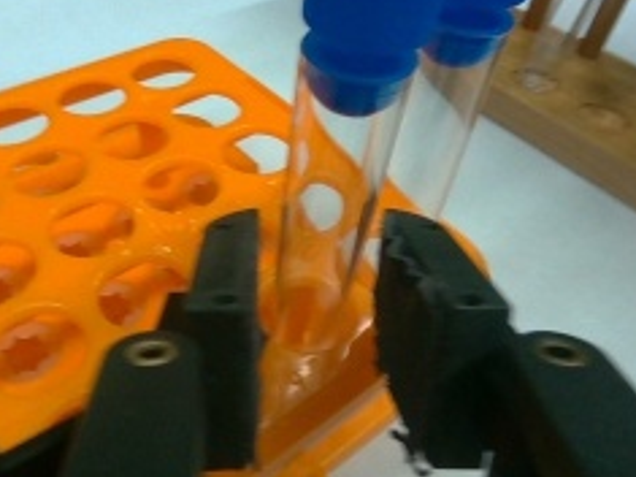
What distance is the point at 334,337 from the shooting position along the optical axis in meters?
0.095

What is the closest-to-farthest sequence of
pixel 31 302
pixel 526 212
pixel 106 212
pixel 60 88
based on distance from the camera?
pixel 31 302, pixel 106 212, pixel 60 88, pixel 526 212

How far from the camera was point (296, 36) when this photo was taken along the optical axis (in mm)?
287

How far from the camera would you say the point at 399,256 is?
8.8 centimetres

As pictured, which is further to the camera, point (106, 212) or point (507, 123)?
point (507, 123)

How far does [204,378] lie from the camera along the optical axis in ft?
0.242

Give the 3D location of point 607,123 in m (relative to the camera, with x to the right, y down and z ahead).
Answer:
(0.109, -0.044, 0.234)

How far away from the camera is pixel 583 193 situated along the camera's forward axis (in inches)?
8.89

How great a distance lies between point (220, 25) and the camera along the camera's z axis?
0.947ft

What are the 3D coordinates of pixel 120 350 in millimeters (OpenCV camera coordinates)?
(-24, 13, 68)

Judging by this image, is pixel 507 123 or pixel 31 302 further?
pixel 507 123

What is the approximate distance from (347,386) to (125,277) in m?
0.050

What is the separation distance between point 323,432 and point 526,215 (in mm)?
145

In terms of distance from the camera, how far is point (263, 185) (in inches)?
5.45

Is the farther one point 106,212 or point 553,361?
point 106,212

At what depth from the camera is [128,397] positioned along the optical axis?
2.40 inches

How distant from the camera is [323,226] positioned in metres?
0.077

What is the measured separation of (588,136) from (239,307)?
193mm

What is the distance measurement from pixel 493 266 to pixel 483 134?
0.072m

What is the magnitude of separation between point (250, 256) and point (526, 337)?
0.126 feet

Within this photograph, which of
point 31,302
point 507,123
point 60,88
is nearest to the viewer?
point 31,302

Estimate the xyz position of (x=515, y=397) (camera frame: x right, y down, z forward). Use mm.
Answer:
(22, 18, 69)
